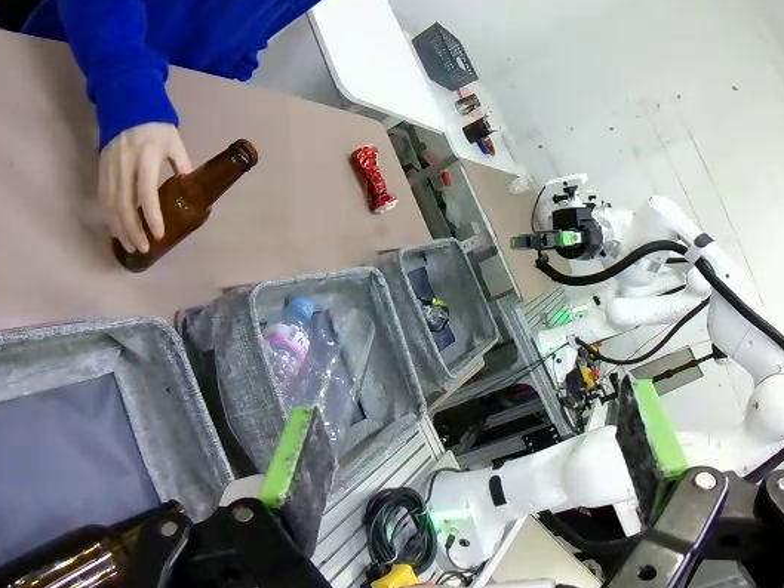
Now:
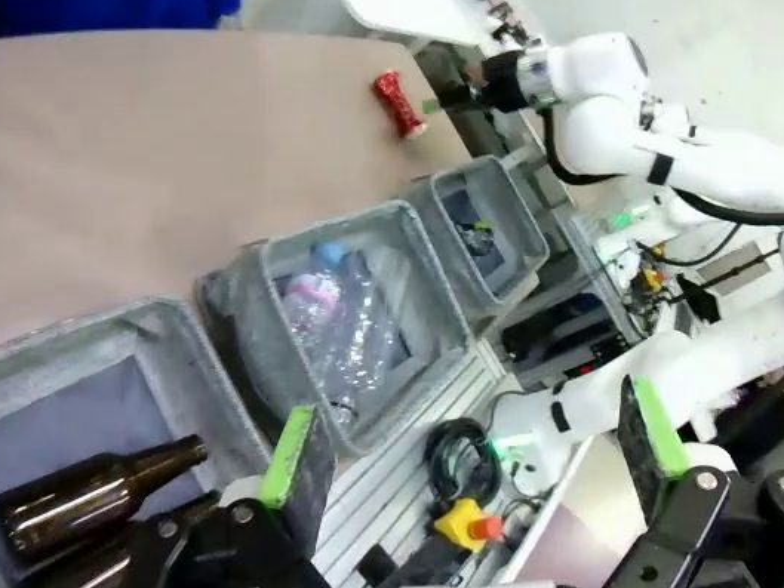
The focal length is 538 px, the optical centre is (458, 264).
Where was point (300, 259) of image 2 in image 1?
[275, 310]
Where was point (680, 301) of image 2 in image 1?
[613, 399]
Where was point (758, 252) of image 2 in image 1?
[691, 356]
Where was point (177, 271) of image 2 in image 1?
[160, 302]
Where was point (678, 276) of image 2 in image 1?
[611, 375]
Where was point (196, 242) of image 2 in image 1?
[180, 276]
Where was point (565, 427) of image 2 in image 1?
[501, 501]
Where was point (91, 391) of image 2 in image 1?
[68, 400]
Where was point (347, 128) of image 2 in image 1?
[325, 193]
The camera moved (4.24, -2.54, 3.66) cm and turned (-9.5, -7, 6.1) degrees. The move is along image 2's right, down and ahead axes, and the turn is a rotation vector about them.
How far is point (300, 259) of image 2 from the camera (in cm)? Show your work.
In image 1: (275, 310)
Lens distortion: too large to triangulate
Depth by eye ≈ 59.4 cm
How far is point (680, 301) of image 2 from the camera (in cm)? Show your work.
In image 1: (613, 399)
Lens distortion: too large to triangulate
Depth by eye ≈ 231.3 cm
